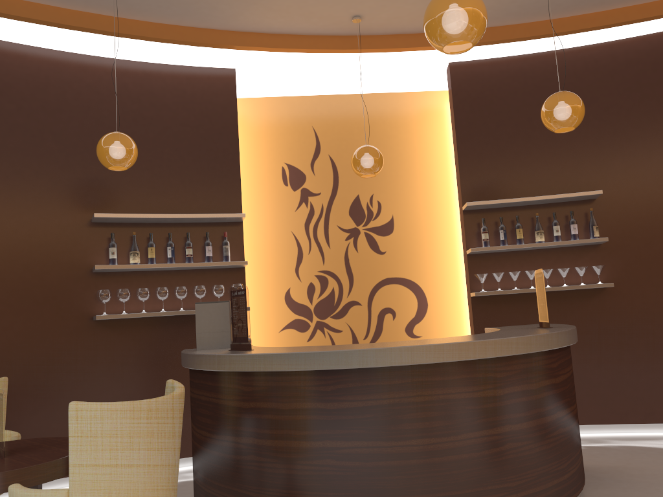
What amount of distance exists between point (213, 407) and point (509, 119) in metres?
4.11

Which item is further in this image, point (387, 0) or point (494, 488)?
point (387, 0)

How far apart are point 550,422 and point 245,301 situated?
6.50 feet

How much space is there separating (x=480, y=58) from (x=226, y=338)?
4.04 m

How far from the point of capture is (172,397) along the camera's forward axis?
100 inches

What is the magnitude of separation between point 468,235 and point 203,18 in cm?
323

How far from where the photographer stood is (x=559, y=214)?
18.5ft

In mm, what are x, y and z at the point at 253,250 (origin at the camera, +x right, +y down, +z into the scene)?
(-860, 25, 6333)

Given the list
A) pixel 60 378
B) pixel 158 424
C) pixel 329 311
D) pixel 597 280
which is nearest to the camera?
pixel 158 424

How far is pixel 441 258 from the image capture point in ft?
21.2

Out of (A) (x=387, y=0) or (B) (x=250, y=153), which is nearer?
(A) (x=387, y=0)

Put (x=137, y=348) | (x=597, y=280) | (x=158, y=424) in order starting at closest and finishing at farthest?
(x=158, y=424) < (x=137, y=348) < (x=597, y=280)

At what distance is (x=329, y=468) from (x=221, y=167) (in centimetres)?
338

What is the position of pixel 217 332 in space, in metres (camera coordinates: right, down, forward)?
(-0.82, 0.60, 4.12)

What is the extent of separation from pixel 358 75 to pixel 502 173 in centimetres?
191

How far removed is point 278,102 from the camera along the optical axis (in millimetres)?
6553

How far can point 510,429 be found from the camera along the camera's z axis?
318 centimetres

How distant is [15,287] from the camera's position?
15.5ft

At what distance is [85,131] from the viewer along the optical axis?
517 centimetres

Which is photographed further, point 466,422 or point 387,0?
point 387,0

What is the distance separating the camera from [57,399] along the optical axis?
4.78 m

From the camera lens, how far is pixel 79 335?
4.92 m

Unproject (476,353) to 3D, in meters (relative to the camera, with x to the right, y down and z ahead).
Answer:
(0.78, 0.57, 3.10)
